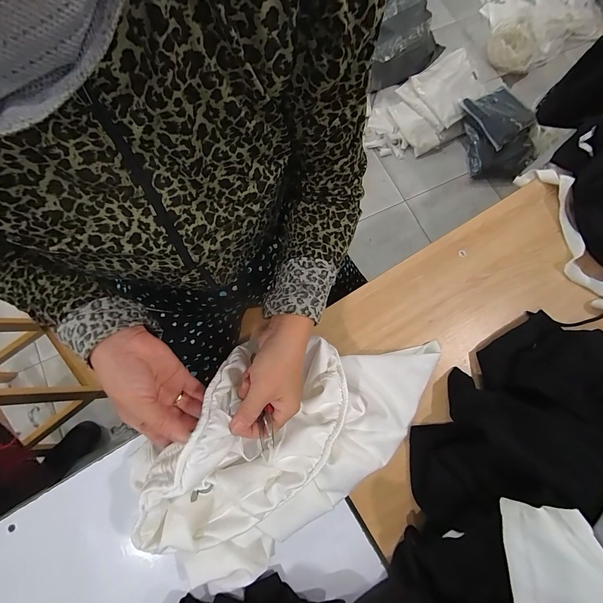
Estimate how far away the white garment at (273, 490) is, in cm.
34.2
